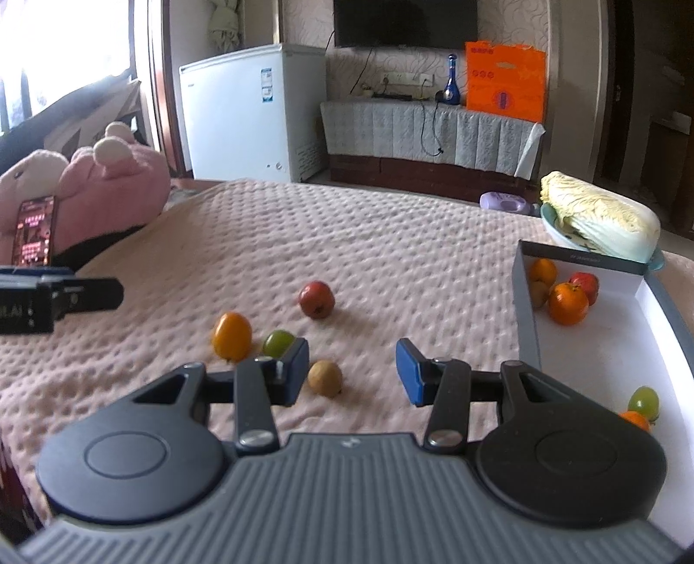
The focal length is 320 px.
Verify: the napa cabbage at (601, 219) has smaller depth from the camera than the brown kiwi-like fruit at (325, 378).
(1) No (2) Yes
(1) No
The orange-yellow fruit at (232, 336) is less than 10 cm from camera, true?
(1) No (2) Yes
(1) No
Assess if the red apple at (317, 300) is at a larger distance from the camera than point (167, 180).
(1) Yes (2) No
(2) No
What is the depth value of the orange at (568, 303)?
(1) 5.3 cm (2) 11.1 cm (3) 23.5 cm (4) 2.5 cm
(3) 23.5 cm
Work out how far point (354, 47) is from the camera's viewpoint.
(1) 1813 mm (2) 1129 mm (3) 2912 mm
(1) 1813 mm
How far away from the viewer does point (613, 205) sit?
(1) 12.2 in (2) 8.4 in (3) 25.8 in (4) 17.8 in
(1) 12.2 in
